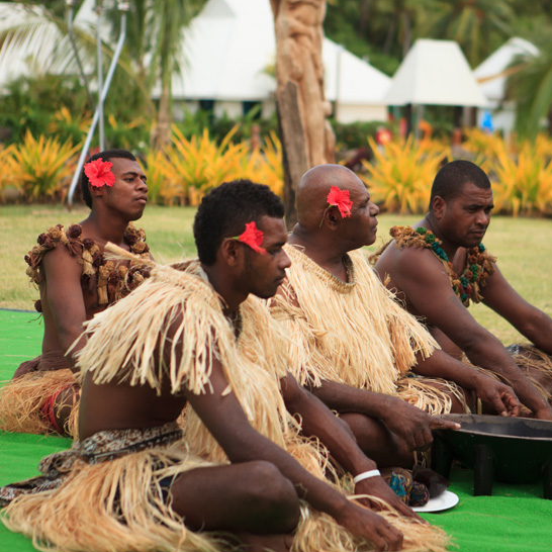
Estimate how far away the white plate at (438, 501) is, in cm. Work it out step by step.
Endpoints: (420, 513), (456, 494)
Physical size ≈ 12.5 cm
Size in pixels = sqrt((456 - 420)^2 + (513 - 494)^2) = 41 px
Focal length ≈ 1010 px
Distance = focal length * physical size / size in pixels = 1010 * 12.5 / 41 = 307.9 cm
